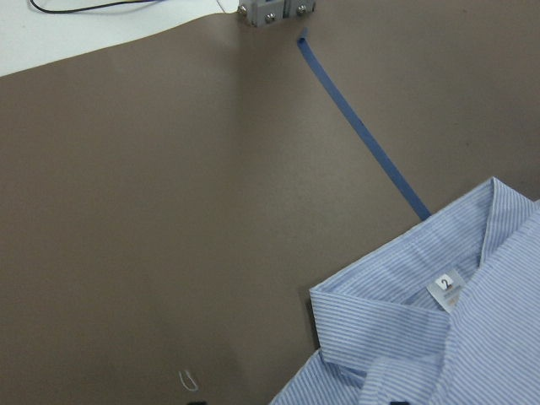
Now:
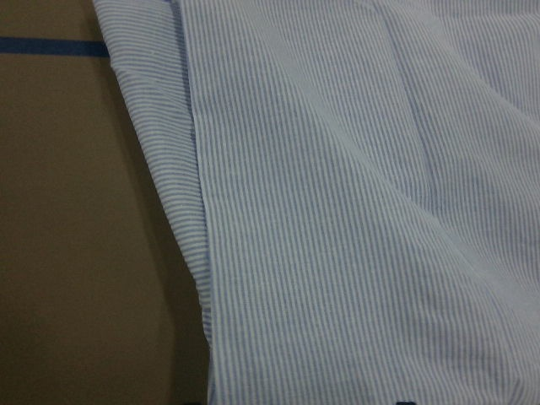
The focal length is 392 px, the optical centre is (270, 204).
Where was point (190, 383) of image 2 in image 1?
out of view
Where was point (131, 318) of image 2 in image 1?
out of view
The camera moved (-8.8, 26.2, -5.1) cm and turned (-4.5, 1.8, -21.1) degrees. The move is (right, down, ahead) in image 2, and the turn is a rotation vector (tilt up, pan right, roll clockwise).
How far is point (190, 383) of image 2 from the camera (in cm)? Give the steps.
In image 1: out of view, so can't triangulate
Estimated depth ≈ 16.8 cm
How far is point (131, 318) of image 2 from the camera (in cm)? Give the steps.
In image 1: out of view, so can't triangulate
Estimated depth ≈ 17.0 cm
